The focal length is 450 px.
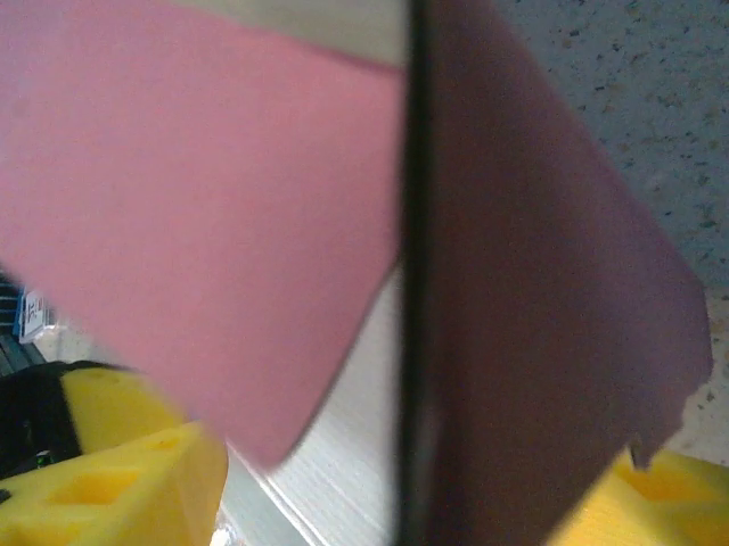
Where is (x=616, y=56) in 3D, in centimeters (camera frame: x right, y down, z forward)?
(7.5, -6.6, 13.2)

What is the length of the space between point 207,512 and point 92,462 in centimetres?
2.4

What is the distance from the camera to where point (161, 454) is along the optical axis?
0.074m

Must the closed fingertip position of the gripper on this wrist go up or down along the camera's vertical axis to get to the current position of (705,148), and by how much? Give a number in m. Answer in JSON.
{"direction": "up", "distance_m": 0.069}

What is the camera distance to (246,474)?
0.751 ft

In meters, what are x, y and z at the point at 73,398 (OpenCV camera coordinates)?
(-0.144, 0.060, 0.217)

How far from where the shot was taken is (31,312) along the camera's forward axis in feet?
1.573

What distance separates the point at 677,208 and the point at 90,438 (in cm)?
26.0

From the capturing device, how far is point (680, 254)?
0.385 feet

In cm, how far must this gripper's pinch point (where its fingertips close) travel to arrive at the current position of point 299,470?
12.7

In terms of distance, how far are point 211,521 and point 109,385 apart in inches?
6.41

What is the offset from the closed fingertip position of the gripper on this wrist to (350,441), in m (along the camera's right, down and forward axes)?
(-0.008, 0.034, 0.092)

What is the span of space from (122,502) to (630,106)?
152 millimetres

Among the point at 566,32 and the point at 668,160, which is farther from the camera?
the point at 566,32

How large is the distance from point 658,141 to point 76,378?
0.258 meters

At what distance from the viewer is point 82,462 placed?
0.234 ft

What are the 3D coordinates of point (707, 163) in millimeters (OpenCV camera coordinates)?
(89, -30, 115)

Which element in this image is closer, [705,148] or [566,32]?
[705,148]

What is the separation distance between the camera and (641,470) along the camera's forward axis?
0.070 meters

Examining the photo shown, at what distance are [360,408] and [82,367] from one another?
0.499 ft

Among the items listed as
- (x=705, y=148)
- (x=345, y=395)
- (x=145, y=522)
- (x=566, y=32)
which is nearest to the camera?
(x=145, y=522)

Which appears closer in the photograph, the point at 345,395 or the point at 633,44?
the point at 633,44

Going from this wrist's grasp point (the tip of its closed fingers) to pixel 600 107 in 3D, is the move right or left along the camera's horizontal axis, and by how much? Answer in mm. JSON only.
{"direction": "right", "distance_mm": 69}

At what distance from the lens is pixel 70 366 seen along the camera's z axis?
8.97 inches

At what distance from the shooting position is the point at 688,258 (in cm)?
11.6

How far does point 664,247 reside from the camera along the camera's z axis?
0.121 m

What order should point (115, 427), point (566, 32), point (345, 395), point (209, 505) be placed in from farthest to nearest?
point (115, 427), point (345, 395), point (566, 32), point (209, 505)
